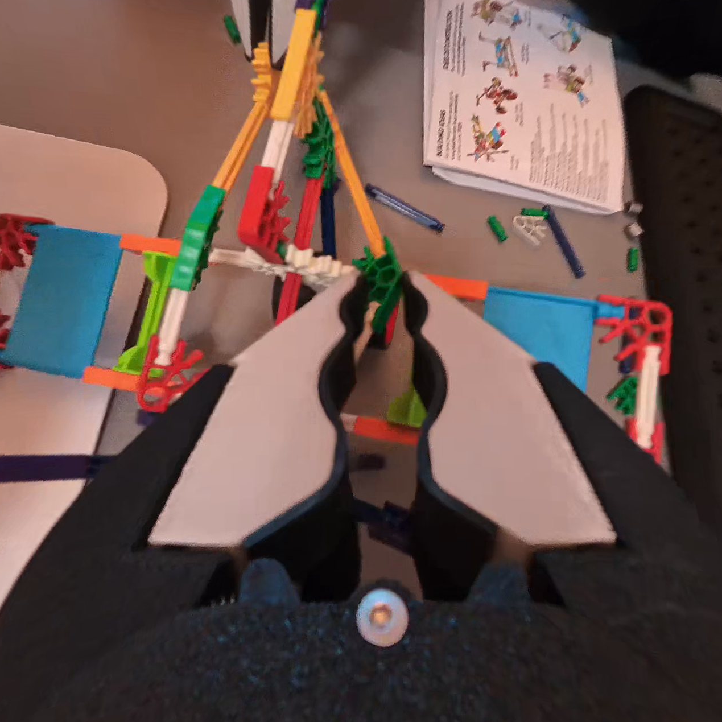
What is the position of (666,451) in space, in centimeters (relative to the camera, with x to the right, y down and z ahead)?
(18.7, 5.3, 27.1)

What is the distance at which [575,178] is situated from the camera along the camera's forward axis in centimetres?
29.8

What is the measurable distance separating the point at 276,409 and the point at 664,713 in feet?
0.215

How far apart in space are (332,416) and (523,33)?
1.248 ft

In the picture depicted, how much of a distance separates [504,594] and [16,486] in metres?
0.217

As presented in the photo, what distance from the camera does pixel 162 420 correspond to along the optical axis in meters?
0.086

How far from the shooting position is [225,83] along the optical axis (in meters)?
0.281

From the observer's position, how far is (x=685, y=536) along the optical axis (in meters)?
0.062

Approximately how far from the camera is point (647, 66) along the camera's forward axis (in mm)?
357

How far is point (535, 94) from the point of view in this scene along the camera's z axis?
0.310 m

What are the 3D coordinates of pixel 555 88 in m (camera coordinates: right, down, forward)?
(0.146, -0.204, 0.314)

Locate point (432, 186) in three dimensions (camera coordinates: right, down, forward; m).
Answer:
(0.048, -0.116, 0.289)

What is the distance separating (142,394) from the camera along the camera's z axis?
162mm

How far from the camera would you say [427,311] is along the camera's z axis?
112mm

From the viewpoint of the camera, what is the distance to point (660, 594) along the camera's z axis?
0.187ft
